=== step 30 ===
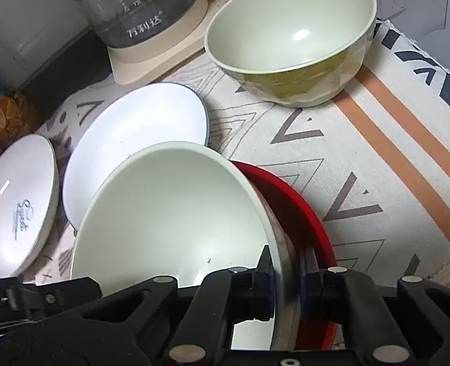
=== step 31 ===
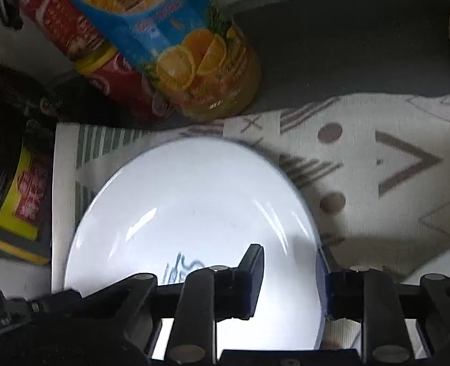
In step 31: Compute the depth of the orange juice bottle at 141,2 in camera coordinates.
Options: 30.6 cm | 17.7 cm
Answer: 17.7 cm
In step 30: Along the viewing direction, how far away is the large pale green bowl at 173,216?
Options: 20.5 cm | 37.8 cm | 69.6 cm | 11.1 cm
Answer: 20.5 cm
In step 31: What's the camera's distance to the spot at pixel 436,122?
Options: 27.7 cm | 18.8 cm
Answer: 18.8 cm
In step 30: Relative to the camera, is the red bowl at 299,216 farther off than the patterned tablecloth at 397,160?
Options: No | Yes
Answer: No
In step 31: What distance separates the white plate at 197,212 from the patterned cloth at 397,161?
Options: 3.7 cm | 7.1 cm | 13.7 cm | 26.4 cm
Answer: 13.7 cm
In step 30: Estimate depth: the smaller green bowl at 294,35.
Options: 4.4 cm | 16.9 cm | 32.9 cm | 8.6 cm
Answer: 32.9 cm
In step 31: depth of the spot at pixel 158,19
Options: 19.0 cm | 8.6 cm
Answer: 19.0 cm
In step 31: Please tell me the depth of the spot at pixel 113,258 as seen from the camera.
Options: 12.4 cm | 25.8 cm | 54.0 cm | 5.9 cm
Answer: 25.8 cm
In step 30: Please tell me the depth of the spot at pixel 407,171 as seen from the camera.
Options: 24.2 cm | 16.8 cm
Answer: 24.2 cm
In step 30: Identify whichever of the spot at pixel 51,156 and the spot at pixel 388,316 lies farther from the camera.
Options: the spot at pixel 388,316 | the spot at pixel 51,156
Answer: the spot at pixel 51,156
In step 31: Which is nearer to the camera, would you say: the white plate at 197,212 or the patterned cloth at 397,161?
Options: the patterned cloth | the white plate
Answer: the patterned cloth
